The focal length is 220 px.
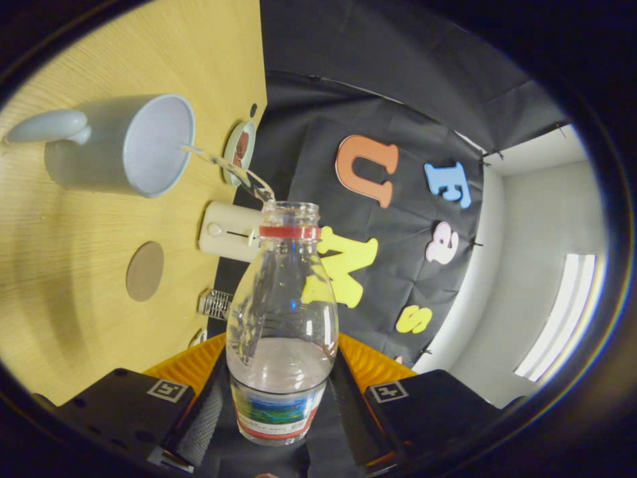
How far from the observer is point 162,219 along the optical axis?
28.7 centimetres

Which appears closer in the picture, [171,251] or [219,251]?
[171,251]

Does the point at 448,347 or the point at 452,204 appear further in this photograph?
the point at 448,347

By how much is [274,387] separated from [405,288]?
109.6 cm

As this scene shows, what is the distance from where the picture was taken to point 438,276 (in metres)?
1.119

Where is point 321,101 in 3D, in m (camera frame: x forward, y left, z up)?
(0.800, -0.047, 0.691)

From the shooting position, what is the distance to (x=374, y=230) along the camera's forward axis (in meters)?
0.945

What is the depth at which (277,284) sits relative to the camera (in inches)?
3.93

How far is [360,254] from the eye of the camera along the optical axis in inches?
37.07

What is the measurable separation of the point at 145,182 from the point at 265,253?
0.082 meters

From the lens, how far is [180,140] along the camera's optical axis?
0.114 metres

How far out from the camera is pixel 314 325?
3.85 inches

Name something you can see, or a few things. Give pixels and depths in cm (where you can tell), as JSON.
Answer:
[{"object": "thin clear stream", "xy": [227, 168]}, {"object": "clear plastic bottle", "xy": [282, 312]}, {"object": "pale grey-blue cup", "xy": [125, 145], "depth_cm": 6.4}, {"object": "round brown coaster", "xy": [145, 270], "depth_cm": 25.8}, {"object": "wooden table", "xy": [65, 266]}]

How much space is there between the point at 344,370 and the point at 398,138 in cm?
111.4

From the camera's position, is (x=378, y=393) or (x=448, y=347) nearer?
(x=378, y=393)

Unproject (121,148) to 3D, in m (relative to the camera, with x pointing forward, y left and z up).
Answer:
(0.064, 0.088, 0.052)

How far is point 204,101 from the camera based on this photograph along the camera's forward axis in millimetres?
280

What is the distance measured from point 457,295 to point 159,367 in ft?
5.344
